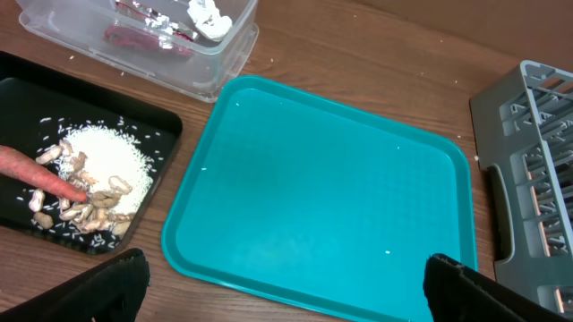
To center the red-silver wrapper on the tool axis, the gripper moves 208 millimeters left and 55 millimeters up.
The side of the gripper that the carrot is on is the left.
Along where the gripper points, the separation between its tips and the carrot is 208 millimeters.
